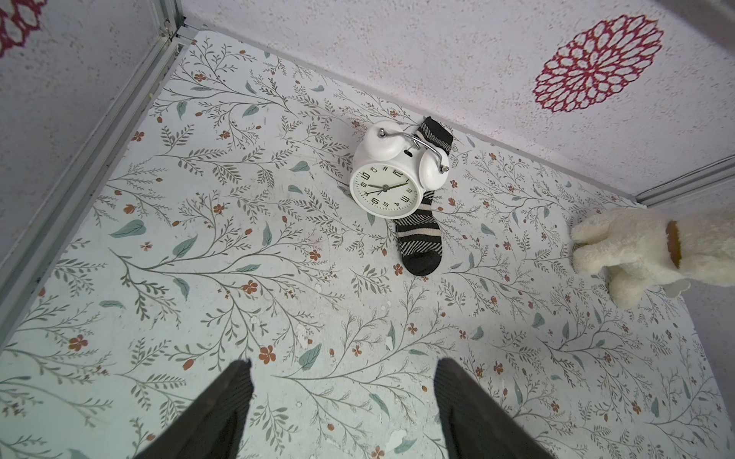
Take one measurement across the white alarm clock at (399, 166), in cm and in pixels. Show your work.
Physical span: about 12.3 cm
Opposite edges: (372, 214), (417, 136)
Span in pixels = sqrt((417 - 372)^2 + (214 - 136)^2) = 90 px
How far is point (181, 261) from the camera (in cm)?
29.9
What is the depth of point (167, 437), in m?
0.06
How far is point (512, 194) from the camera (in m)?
0.52
